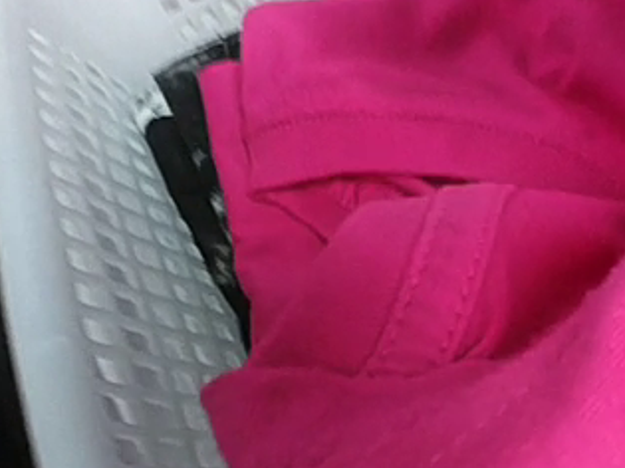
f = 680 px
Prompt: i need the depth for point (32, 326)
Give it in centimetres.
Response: 14.4 cm

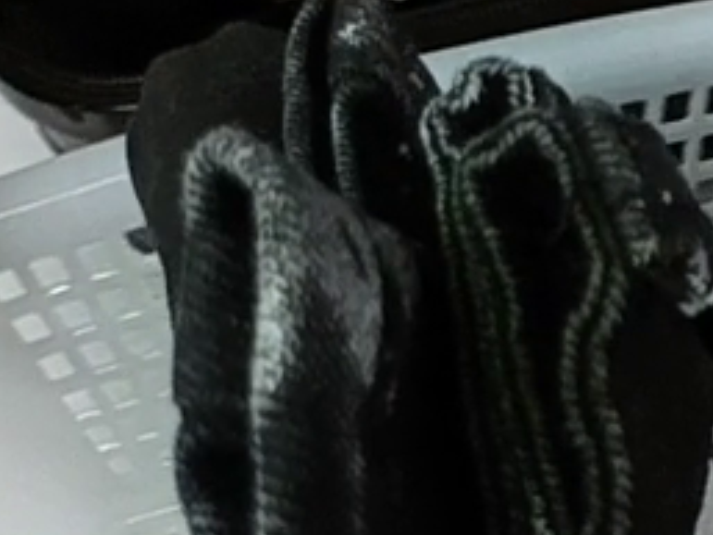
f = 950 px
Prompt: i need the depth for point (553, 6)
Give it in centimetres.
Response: 19.8 cm

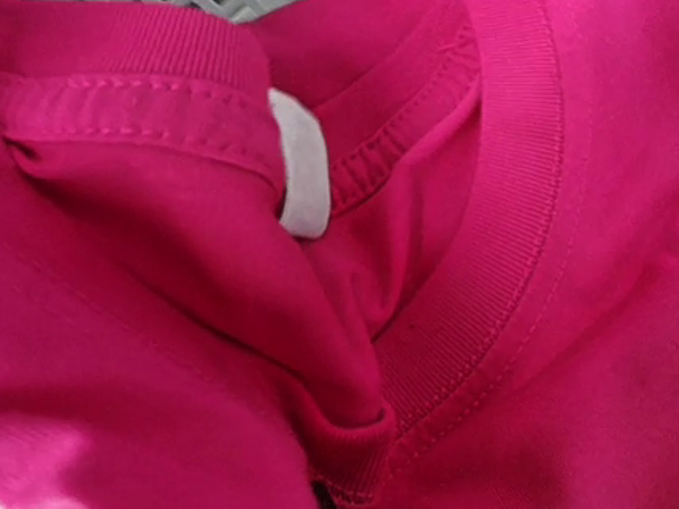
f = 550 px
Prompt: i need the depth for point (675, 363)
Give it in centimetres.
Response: 10.2 cm

